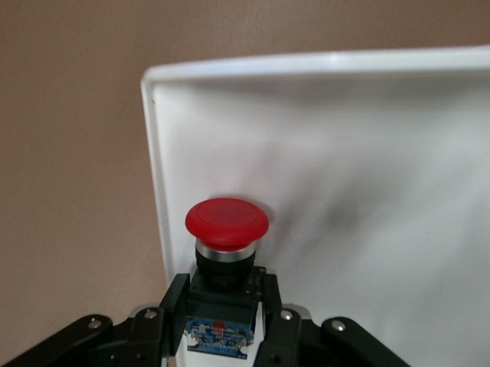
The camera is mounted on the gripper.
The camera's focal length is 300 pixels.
* **the red button depth value:** 13.1 centimetres
* **the red button size along longest axis:** 3.5 centimetres
* **width of the red button in scene:** 2.4 centimetres
